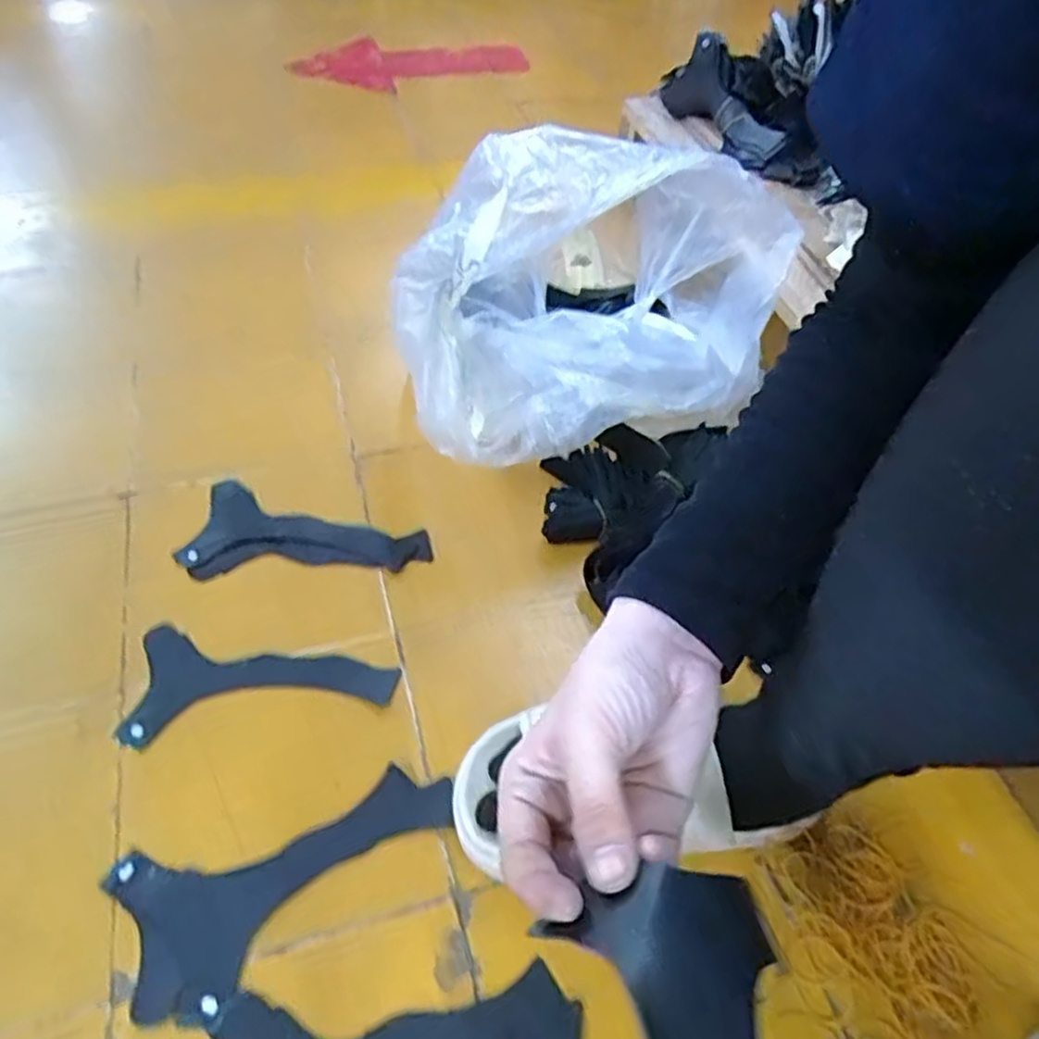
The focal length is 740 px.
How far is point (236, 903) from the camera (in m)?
0.467
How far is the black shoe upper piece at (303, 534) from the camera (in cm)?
63.5
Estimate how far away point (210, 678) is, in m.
0.540
